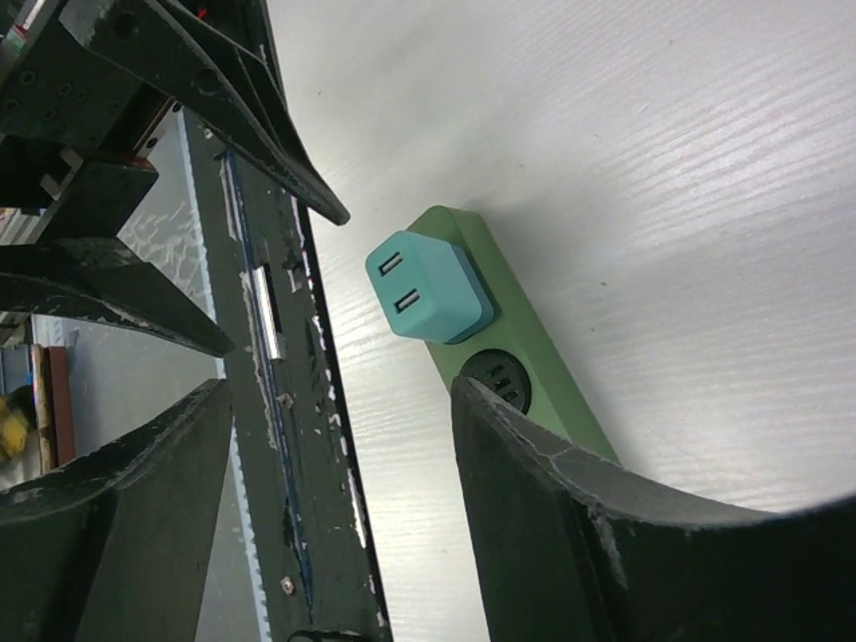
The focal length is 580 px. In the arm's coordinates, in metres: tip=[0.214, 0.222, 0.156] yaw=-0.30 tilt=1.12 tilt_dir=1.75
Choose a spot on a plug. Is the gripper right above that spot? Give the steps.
Plug: at (427, 284)
Going straight down, the gripper lands at: (578, 368)
Offset right in the picture ≈ -0.027 m
Offset up in the picture ≈ 0.033 m
Picture right, in the arm's axes = (cos(yaw), sin(yaw)) = (cos(-0.30), sin(-0.30)) = (0.955, -0.296)
Picture up, in the arm's axes = (-sin(yaw), cos(yaw)) = (0.296, 0.955)
Move = offset right · picture right + offset up · picture up = -0.027 · (0.955, -0.296) + 0.033 · (0.296, 0.955) = (-0.016, 0.040) m
Goal = tip + move = (0.214, 0.222) + (-0.016, 0.040) = (0.198, 0.262) m
Length of the move = √((-0.016)² + 0.040²) = 0.043 m
Lined up (within 0.02 m)? 0.043 ≥ 0.02, so no
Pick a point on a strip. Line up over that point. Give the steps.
Strip: at (546, 391)
Going straight down, the gripper lands at: (578, 368)
Offset right in the picture ≈ -0.002 m
Offset up in the picture ≈ -0.009 m
Picture right, in the arm's axes = (cos(yaw), sin(yaw)) = (cos(-0.30), sin(-0.30)) = (0.955, -0.296)
Picture up, in the arm's axes = (-sin(yaw), cos(yaw)) = (0.296, 0.955)
Move = offset right · picture right + offset up · picture up = -0.002 · (0.955, -0.296) + (-0.009) · (0.296, 0.955) = (-0.005, -0.008) m
Goal = tip + move = (0.214, 0.222) + (-0.005, -0.008) = (0.209, 0.214) m
Length of the move = √((-0.005)² + (-0.008)²) = 0.009 m
Lined up already (within 0.02 m)? 0.009 < 0.02, so yes
